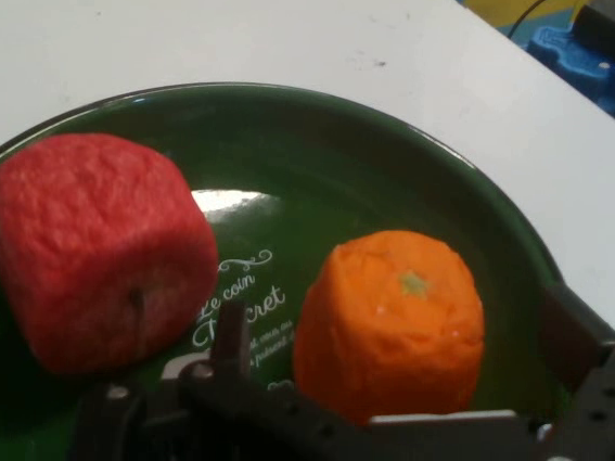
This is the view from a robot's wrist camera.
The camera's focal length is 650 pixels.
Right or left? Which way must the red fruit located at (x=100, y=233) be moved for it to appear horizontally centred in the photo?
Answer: right
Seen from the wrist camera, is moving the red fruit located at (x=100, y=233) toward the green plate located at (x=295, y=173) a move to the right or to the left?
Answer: right
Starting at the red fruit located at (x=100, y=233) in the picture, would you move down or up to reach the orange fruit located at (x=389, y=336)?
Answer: down
